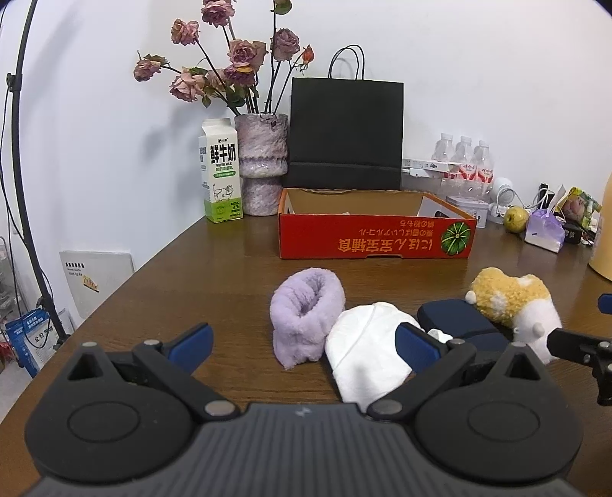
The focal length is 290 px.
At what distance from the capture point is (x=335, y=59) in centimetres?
60.7

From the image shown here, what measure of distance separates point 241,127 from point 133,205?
470 millimetres

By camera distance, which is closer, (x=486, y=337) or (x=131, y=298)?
(x=486, y=337)

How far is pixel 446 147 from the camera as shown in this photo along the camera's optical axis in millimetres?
654

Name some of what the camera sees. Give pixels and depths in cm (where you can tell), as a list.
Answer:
- black paper bag (346, 133): 58.5 cm
- red cardboard box (377, 233): 41.6 cm
- brown table (214, 267): 40.8 cm
- yellow-and-white plush toy (513, 301): 23.6 cm
- purple fuzzy band (306, 317)
- navy pouch (454, 317): 24.2 cm

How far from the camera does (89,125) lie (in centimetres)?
68.0

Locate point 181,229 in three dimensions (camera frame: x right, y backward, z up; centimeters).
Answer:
(-37.3, -81.0, 7.8)

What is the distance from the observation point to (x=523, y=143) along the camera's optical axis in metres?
0.64

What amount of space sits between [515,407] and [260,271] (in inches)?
14.51

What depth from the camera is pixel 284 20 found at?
56.7 cm

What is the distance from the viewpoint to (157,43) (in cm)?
58.5

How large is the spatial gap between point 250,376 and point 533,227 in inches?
26.22

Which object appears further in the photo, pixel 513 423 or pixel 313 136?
pixel 313 136

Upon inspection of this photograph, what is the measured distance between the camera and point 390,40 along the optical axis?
0.57 metres

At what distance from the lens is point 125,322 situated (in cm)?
27.3

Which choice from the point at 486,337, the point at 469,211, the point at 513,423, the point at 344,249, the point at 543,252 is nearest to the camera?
the point at 513,423

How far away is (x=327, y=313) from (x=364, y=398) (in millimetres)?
74

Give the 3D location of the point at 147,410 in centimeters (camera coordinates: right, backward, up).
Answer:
(-3.6, -5.2, -3.6)
